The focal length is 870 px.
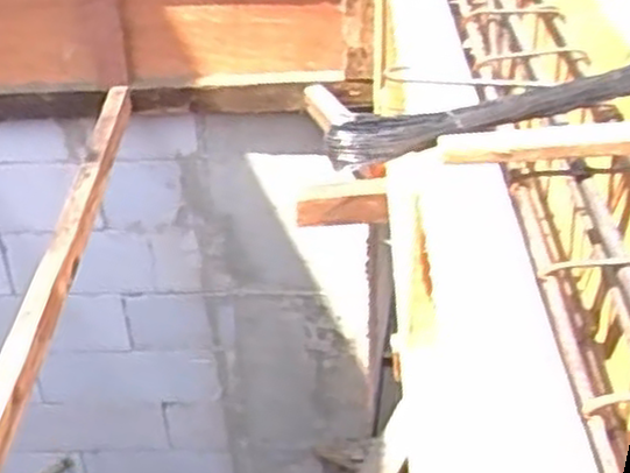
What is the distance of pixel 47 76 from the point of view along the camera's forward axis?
6.309 ft

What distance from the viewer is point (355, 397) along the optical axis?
2496mm

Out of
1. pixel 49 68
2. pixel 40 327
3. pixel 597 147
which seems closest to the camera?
pixel 597 147

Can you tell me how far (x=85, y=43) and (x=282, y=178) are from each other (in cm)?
54.3

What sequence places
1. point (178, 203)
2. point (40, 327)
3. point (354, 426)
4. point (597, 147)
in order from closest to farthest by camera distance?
point (597, 147) < point (40, 327) < point (178, 203) < point (354, 426)

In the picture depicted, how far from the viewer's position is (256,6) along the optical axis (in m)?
1.821

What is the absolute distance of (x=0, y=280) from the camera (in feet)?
7.587

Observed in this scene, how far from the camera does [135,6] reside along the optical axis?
1.821m

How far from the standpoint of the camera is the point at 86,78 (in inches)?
75.13

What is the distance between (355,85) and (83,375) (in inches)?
48.85

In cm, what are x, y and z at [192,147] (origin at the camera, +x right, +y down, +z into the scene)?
(-28.8, -21.0, 202.8)

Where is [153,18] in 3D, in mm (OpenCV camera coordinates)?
(-348, -469, 1844)

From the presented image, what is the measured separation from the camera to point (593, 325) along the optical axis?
1.178 meters

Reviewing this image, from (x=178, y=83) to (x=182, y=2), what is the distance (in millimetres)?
180

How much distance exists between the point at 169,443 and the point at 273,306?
2.374ft

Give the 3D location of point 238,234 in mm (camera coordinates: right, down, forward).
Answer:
(-194, -4, 2176)

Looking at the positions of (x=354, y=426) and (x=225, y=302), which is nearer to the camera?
(x=225, y=302)

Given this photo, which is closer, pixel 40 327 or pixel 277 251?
pixel 40 327

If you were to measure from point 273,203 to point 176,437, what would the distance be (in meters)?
0.978

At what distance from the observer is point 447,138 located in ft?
2.848

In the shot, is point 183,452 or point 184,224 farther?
point 183,452

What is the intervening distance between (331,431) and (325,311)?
46.1cm

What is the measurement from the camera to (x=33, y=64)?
192.9 cm
